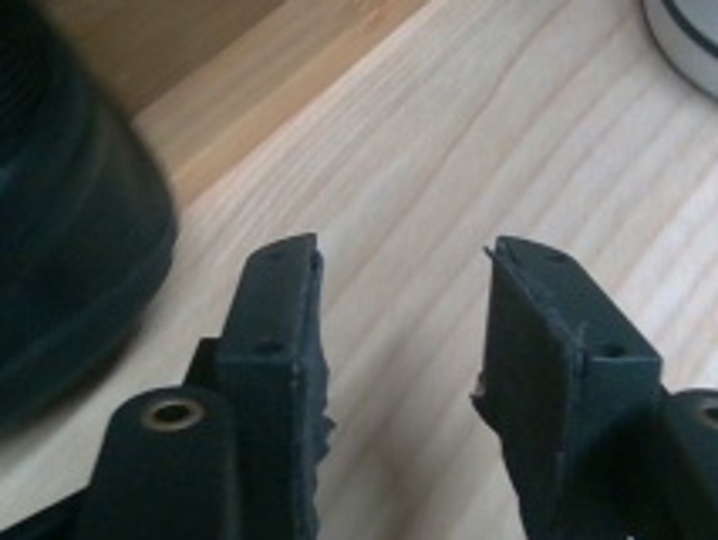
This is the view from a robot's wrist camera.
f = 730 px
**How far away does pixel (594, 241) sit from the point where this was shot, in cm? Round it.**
~15 cm.

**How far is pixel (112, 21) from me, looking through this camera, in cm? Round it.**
~19 cm.

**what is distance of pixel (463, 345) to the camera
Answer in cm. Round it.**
~14 cm.

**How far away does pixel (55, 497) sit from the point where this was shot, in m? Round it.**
~0.13 m.

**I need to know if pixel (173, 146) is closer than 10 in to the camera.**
Yes.

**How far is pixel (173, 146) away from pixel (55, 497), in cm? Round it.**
~8 cm.

